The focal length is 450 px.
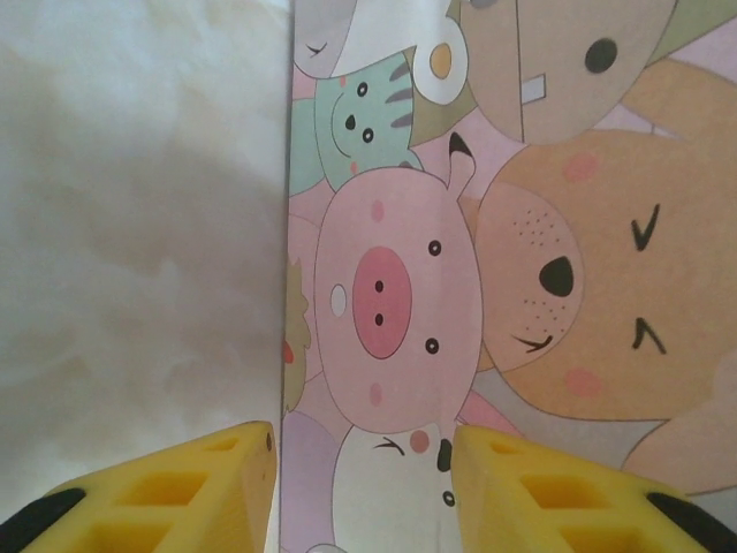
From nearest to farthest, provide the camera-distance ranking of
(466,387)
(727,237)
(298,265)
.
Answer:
(727,237), (466,387), (298,265)

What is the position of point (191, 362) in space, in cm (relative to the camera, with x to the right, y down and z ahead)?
(-4.5, 2.2, 12.2)

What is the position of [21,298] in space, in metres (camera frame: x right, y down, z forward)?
(-0.072, 0.004, 0.095)

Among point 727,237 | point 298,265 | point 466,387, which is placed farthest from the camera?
point 298,265

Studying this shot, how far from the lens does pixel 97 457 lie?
10.4cm

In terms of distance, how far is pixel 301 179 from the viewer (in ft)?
0.444

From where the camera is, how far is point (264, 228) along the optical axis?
0.455ft

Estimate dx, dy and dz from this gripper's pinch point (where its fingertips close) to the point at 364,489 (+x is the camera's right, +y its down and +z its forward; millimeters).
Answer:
(0, 18, 18)

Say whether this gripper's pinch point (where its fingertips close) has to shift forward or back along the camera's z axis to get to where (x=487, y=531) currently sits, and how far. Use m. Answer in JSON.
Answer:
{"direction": "back", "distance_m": 0.023}

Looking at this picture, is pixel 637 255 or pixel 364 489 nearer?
pixel 637 255

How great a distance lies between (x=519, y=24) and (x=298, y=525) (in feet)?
0.440

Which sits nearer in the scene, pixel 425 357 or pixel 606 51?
pixel 606 51

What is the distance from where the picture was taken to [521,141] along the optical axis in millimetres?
83

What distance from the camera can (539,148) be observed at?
0.081 meters

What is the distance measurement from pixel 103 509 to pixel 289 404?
3.05 inches

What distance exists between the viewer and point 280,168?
143mm

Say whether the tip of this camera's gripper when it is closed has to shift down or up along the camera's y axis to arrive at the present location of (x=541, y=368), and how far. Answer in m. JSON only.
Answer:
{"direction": "up", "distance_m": 0.019}

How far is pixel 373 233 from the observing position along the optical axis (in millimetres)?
113

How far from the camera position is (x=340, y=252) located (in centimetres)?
12.2

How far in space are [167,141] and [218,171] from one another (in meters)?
0.015

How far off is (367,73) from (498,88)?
41 mm

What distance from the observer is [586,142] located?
0.246 feet

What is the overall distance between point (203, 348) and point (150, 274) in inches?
0.96

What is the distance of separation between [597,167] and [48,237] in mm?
111

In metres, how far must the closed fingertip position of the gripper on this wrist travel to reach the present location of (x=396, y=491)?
0.020

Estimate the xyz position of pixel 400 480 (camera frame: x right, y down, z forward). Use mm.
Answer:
(9, 47, 105)

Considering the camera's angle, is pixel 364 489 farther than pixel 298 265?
No
